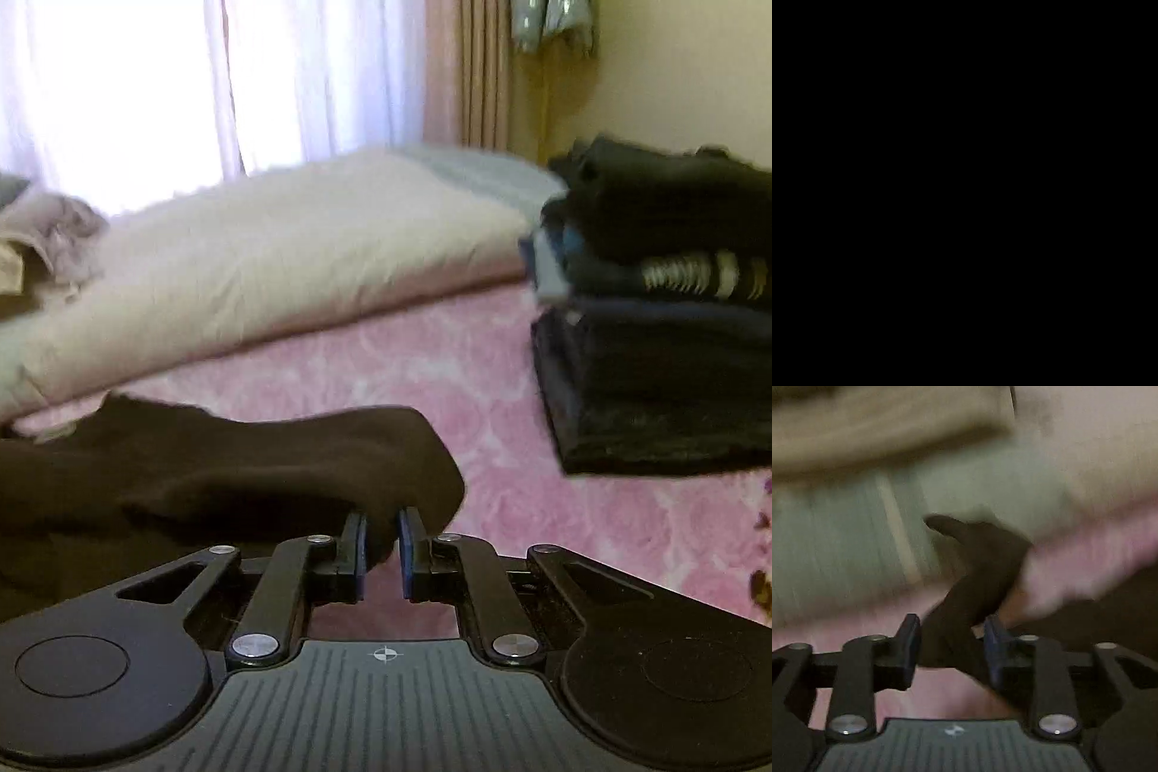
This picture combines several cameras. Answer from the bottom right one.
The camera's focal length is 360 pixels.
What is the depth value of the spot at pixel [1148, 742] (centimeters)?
roughly 5.5 cm

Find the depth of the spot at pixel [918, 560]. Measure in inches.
roughly 20.5 in

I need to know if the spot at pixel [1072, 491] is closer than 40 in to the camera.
yes

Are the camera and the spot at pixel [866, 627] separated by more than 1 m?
no

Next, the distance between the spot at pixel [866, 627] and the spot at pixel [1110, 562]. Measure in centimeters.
roughly 38.5 cm

